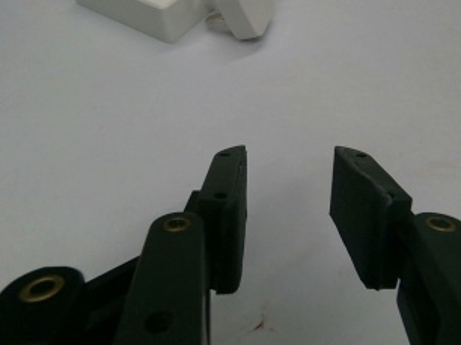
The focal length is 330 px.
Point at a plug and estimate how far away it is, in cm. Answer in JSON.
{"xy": [244, 12], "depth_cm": 18.9}
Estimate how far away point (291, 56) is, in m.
0.205
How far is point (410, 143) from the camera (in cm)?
17.3
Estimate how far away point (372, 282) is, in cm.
8.3
